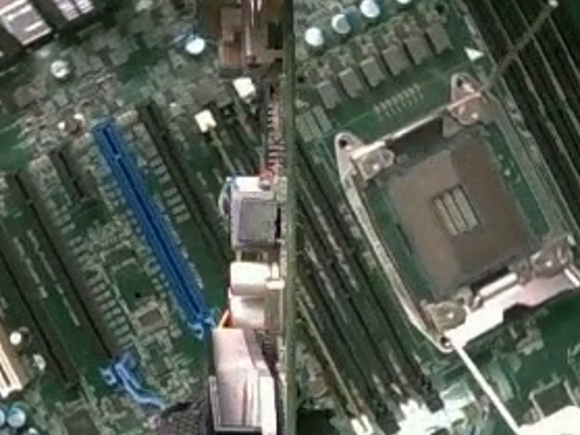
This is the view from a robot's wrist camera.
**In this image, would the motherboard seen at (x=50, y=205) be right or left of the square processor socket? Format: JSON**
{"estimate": "left"}

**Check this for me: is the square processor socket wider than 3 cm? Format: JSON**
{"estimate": true}

